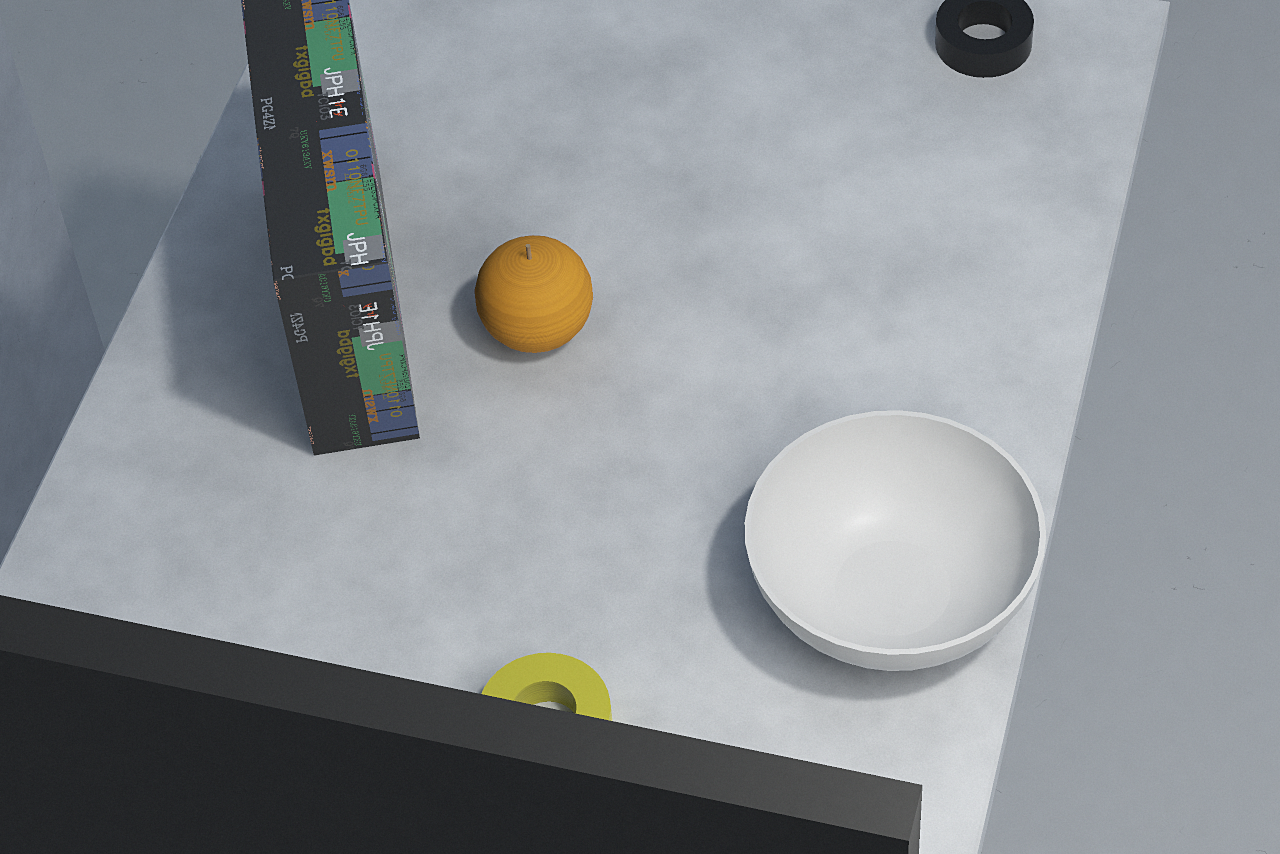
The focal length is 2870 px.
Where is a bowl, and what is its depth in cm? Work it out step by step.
Position in the image: (895, 539)
Edge pixels: (745, 540), (1045, 540)
Apparent span = 1045 - 745 = 300 px
True span ≈ 14.8 cm
Distance from the camera = focal length * true span / apparent span = 2870 * 14.8 / 300 = 141.6 cm
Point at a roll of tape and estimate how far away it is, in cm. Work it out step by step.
Position in the image: (984, 51)
Edge pixels: (935, 39), (1032, 39)
Apparent span = 1032 - 935 = 97 px
True span ≈ 5.6 cm
Distance from the camera = focal length * true span / apparent span = 2870 * 5.6 / 97 = 165.7 cm
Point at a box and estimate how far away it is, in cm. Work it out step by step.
Position in the image: (328, 224)
Edge pixels: (267, 229), (385, 211)
Apparent span = sqrt((385 - 267)^2 + (229 - 211)^2) = 119 px
True span ≈ 6.0 cm
Distance from the camera = focal length * true span / apparent span = 2870 * 6.0 / 119 = 144.7 cm
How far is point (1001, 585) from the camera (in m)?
1.442
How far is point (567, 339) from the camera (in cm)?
155.2
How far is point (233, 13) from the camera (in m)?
2.748
